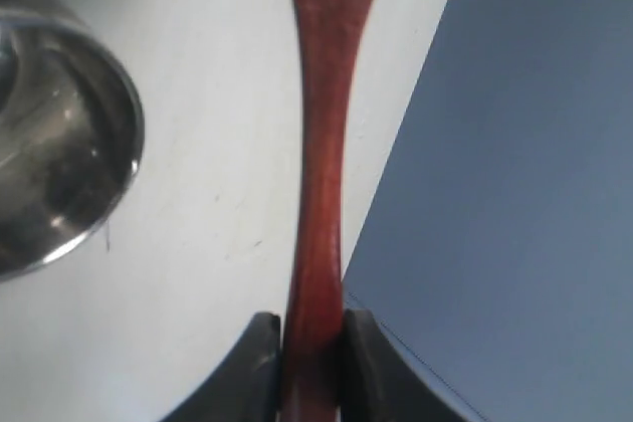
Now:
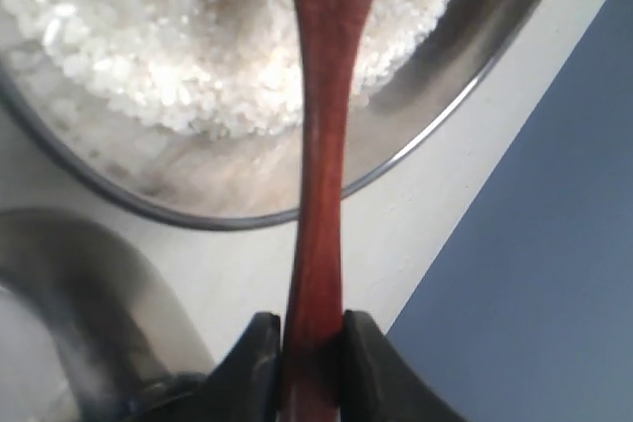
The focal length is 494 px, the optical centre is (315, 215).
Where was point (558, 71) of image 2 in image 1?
out of view
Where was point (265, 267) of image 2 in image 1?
[186, 122]
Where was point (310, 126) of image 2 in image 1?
moved
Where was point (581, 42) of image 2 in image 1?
out of view
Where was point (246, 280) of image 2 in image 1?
[167, 137]
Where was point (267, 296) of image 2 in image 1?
[202, 159]
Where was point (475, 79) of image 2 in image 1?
out of view
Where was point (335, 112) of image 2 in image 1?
moved
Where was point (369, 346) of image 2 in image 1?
on the gripper
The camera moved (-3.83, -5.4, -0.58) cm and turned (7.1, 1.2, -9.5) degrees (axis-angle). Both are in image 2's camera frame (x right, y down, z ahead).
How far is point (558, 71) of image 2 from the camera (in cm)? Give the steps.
In image 1: out of view, so can't triangulate
Estimated depth ≈ 38.2 cm
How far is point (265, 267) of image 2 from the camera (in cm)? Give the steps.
In image 1: (186, 122)
Lens distortion: small
With the camera's turn undone = (186, 122) rotated by (-7.1, -1.2, 9.5) degrees = (189, 163)
Parallax in y = 163 - 267 = -104 px
Pixels from centre = 163 - 215 = -52 px
Depth = (focal length * move down - pixels from centre * move ahead) / parallax = (494 * (-5.4) - (-52) * (-0.58)) / (-104) = (-2667.6 - 30.16) / (-104) = -2697.76 / (-104) = 25.9 cm
